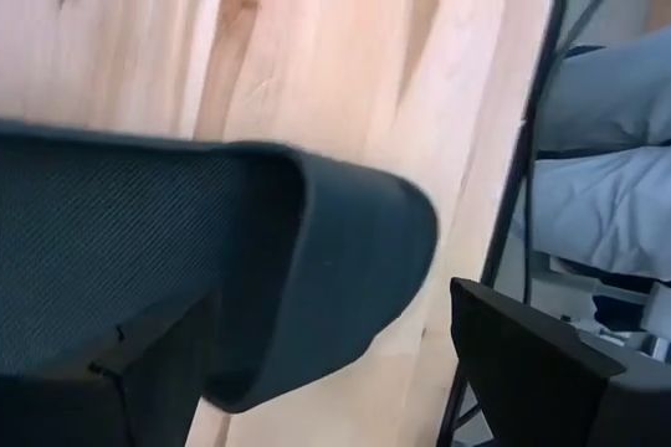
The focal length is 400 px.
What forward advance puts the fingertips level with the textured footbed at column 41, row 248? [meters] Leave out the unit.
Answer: 0.017
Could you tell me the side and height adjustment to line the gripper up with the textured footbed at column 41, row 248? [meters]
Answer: left 0.092, then up 0.007
